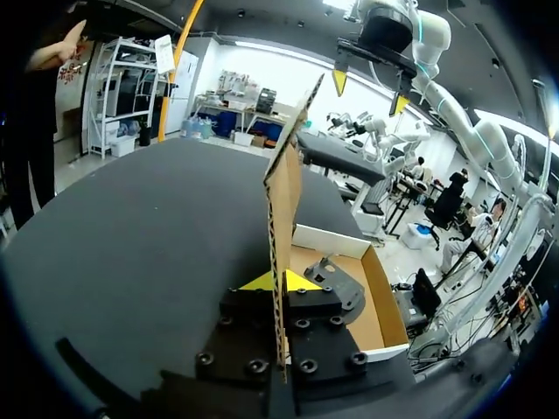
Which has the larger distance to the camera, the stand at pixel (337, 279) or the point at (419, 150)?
the point at (419, 150)
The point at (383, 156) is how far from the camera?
1.78m
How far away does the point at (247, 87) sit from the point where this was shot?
3.96m
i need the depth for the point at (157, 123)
2.93m
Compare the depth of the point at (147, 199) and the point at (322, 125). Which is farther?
the point at (322, 125)
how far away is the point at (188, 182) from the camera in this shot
0.37m
